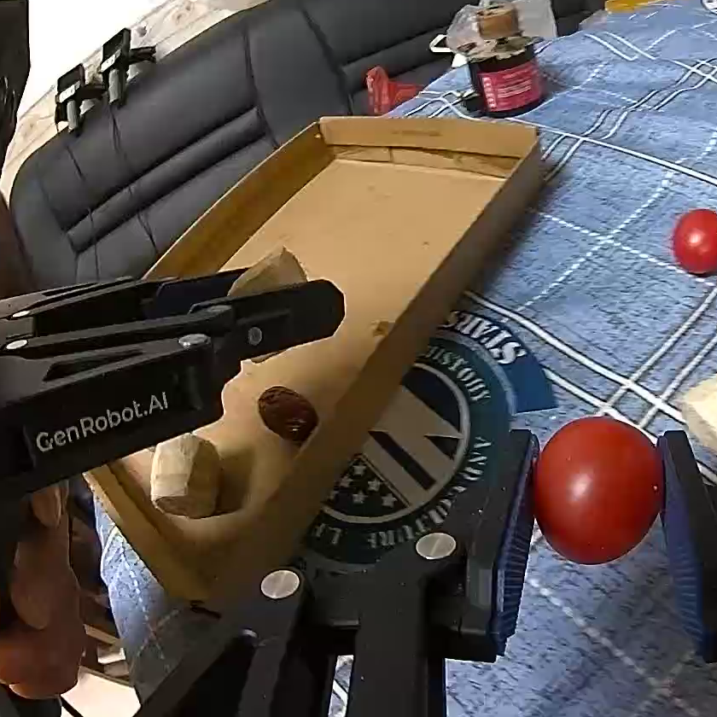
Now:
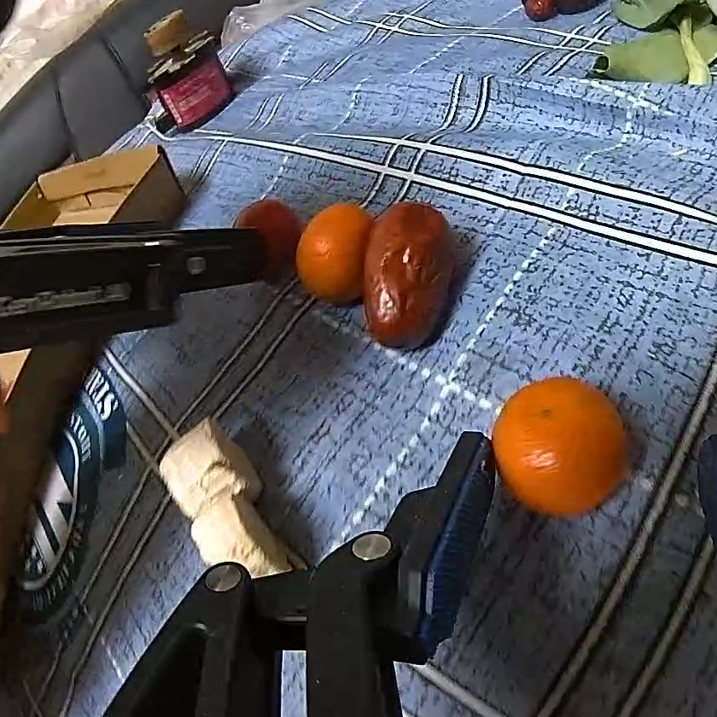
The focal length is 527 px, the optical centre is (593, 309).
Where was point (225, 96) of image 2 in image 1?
[539, 95]
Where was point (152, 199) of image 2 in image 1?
[530, 176]
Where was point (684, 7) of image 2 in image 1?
out of view
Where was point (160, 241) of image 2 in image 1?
moved
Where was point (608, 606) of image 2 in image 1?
out of view
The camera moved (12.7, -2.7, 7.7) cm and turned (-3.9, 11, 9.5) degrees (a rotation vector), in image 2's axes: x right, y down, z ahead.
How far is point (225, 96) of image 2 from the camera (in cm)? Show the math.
In image 1: (539, 95)
Lens distortion: too large to triangulate
Estimated depth ~ 30.1 cm
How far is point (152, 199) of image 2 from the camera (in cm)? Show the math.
In image 1: (530, 176)
Lens distortion: too large to triangulate
Estimated depth ~ 20.1 cm
